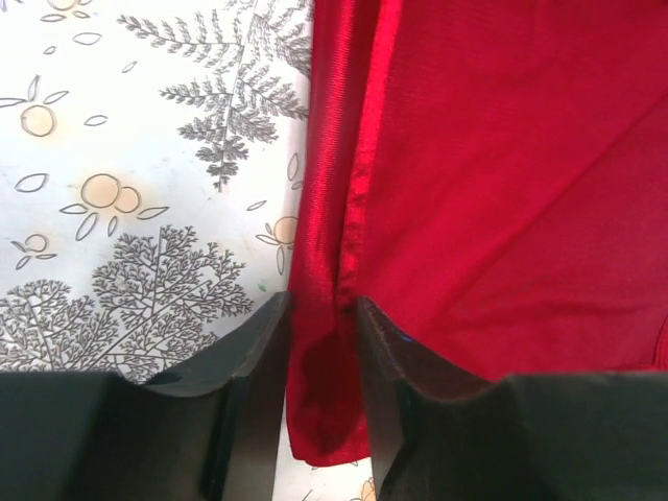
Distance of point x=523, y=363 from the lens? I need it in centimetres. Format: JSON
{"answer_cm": 20.0}
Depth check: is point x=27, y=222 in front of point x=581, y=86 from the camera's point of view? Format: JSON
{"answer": true}
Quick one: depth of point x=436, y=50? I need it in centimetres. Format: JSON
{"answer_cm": 14.0}
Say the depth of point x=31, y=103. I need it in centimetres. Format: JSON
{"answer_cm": 11.2}
